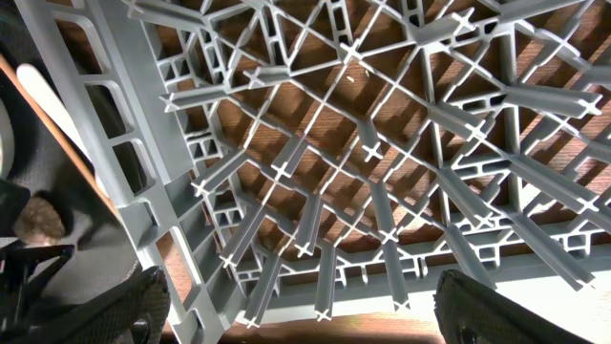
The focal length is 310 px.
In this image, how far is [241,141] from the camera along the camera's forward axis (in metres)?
0.27

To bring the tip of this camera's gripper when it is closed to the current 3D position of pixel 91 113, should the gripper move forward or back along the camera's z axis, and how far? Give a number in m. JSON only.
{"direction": "forward", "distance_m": 0.088}

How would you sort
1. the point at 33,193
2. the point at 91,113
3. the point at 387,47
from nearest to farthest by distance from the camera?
the point at 91,113 → the point at 387,47 → the point at 33,193

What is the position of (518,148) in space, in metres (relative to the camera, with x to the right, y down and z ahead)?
(0.161, -0.017, 0.229)

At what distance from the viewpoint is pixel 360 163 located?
267 millimetres

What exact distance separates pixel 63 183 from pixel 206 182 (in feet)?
0.73

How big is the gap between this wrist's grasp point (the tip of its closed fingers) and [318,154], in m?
0.17

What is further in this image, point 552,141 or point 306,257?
point 306,257

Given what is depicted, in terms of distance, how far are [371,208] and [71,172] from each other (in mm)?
301

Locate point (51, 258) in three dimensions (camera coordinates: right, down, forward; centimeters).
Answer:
(-25.7, 8.9, 31.4)

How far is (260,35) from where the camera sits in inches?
9.40

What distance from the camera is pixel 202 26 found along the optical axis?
0.23 metres

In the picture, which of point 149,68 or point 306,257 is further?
point 306,257

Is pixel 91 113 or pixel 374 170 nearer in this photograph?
pixel 91 113

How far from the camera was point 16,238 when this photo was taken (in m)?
0.32

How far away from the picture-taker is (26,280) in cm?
28.6

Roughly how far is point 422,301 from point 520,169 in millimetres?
161

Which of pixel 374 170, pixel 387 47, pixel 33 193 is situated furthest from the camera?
pixel 33 193

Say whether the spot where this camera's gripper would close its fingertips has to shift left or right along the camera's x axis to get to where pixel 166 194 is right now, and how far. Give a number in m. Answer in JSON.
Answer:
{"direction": "left", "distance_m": 0.103}

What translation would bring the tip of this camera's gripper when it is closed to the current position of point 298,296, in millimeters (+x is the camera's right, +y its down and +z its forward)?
(-4, 86, 204)

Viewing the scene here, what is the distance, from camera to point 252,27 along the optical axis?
229 millimetres

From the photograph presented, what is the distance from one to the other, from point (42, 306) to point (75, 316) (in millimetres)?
447

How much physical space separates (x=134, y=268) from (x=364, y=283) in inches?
9.78

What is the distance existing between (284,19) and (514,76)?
6.66 inches

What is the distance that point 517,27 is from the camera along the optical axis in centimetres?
20.6

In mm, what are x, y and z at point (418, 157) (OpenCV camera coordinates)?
(94, -11, 250)

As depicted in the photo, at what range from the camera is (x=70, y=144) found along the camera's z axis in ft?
0.99
